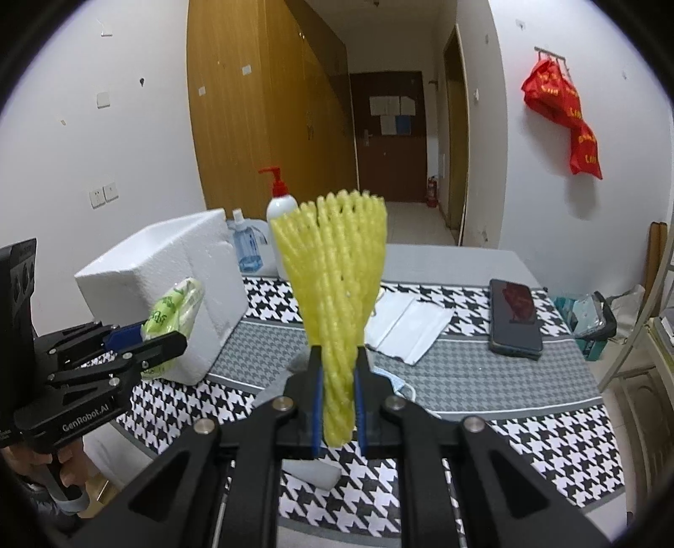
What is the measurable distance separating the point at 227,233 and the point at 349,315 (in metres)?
0.278

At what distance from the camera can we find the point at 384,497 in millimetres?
152

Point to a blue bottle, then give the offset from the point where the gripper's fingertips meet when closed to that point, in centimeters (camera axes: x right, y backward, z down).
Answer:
[247, 247], offset (-18.0, -35.7, -11.5)

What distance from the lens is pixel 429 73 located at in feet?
8.165

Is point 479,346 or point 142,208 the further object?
point 142,208

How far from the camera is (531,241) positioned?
107.7 cm

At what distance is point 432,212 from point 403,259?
10.085ft

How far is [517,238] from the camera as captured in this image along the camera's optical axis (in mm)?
1099

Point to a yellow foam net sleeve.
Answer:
[337, 287]

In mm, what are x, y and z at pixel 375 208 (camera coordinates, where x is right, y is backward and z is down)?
(19, -126, -40)

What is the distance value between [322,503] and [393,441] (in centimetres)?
15.8

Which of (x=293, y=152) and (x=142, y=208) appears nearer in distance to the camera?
(x=142, y=208)

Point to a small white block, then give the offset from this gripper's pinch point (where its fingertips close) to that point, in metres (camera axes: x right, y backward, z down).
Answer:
[311,471], offset (-0.022, -0.040, 0.113)

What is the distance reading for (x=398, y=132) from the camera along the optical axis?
3129 millimetres

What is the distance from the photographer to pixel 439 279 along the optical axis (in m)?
0.415

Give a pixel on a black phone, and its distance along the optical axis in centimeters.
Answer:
[516,316], 29.3 centimeters

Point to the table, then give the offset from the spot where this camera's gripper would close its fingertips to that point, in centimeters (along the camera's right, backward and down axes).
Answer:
[526,421], offset (18.6, -4.9, 9.7)

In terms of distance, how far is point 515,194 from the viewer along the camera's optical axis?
0.991 m

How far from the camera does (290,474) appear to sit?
0.575ft

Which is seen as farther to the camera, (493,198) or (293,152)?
(293,152)

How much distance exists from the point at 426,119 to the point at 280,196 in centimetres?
360.0

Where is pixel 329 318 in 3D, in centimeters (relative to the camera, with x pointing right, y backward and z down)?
(-0.4, -11.8, 1.5)
